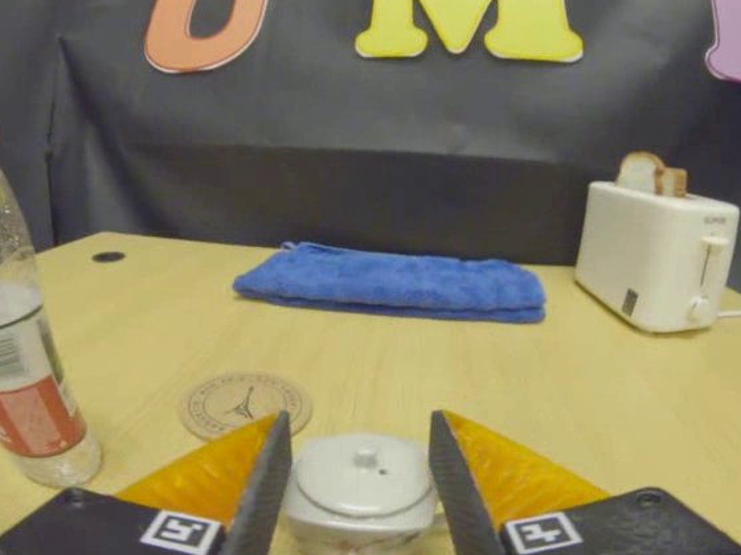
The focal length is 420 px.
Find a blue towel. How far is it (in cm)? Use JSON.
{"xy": [316, 276], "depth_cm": 50.3}
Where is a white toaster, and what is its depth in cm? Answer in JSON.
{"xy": [658, 241], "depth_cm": 37.2}
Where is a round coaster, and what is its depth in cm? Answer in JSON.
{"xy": [234, 399], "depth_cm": 26.8}
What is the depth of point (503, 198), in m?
0.625
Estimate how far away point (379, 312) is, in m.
0.456
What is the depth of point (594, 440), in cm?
22.6
